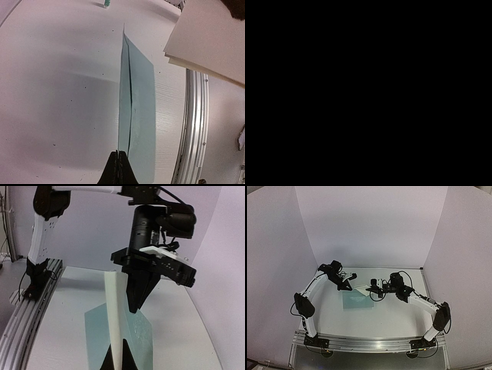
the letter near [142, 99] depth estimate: 35.8 centimetres
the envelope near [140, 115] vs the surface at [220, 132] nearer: the envelope near [140, 115]
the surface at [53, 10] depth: 36.2 centimetres
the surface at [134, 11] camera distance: 44.6 centimetres
